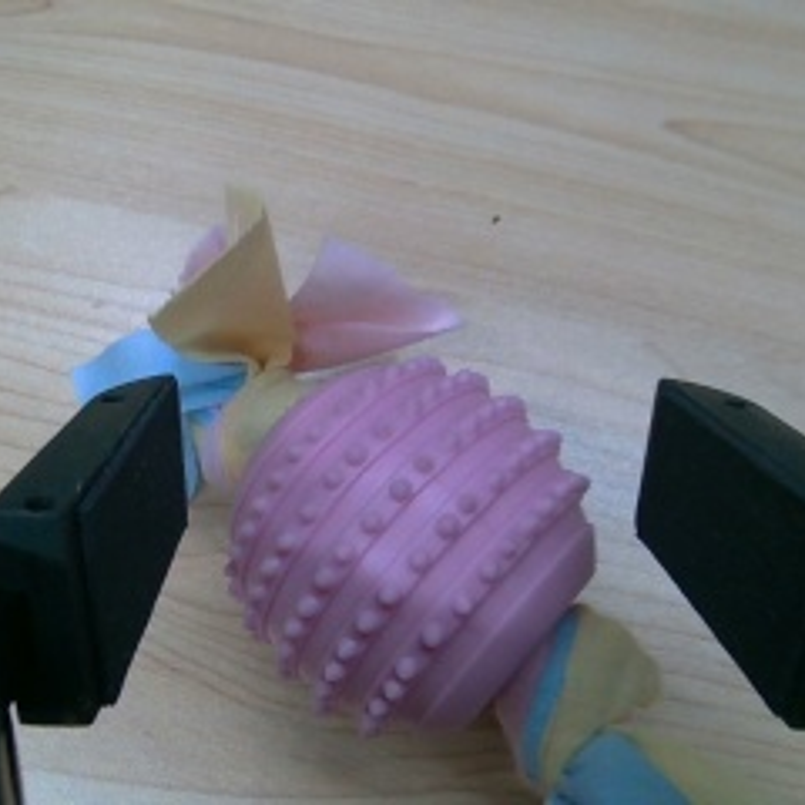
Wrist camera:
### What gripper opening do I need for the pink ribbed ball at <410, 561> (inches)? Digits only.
1.8

